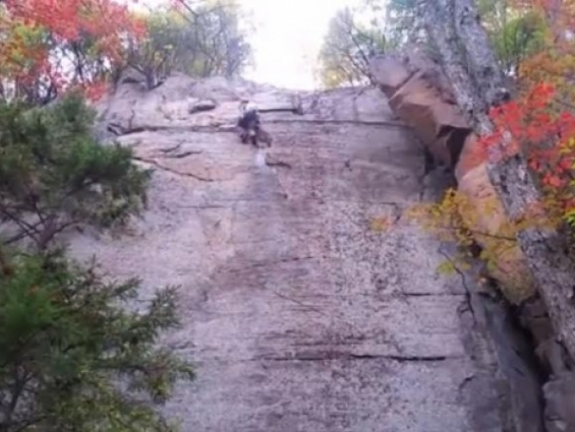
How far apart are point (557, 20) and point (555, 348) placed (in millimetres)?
4166

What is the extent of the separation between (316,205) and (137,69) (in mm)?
5215

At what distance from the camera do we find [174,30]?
15239 millimetres

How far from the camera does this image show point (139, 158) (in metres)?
11.8

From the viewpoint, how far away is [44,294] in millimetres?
4766

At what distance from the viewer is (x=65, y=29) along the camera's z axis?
9.11m

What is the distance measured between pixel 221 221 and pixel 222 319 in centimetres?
176

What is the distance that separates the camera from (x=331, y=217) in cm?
1126

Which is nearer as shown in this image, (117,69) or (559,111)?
(559,111)

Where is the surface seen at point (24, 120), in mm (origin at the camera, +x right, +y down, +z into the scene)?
(-2571, -931, 7702)

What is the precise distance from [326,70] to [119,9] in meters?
6.95

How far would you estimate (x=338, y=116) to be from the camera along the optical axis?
1311 centimetres

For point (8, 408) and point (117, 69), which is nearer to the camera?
point (8, 408)

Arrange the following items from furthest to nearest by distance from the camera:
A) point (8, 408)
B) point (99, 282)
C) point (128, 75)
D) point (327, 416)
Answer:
point (128, 75), point (327, 416), point (99, 282), point (8, 408)

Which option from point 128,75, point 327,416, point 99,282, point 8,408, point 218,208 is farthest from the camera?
point 128,75

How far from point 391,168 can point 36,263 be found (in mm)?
7631

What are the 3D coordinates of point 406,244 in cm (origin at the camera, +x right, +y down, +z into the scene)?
(164, 39, 1086)

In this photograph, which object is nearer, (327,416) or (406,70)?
(327,416)

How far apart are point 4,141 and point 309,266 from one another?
4.40 meters

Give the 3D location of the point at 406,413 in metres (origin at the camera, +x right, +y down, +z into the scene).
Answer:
(1.35, 2.25, 8.95)

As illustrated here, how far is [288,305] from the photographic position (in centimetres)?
1001

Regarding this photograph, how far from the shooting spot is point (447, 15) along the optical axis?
33.3ft

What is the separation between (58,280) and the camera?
5587 millimetres
